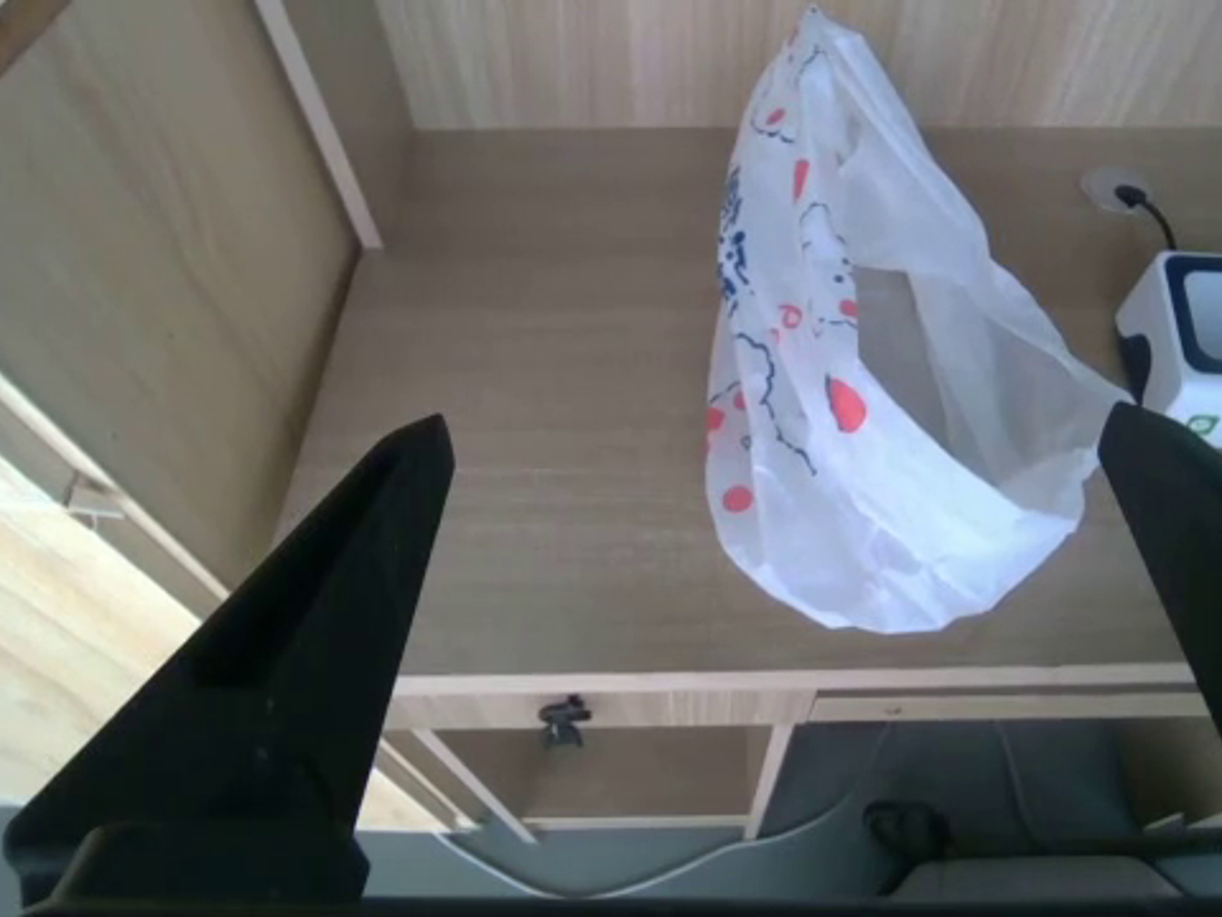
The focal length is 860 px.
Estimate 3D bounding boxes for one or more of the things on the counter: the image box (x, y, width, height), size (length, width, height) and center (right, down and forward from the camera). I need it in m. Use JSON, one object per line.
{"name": "white plastic bag", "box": [705, 10, 418, 622], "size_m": [0.343, 0.231, 0.161], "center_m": [0.177, -0.079, 0.480]}

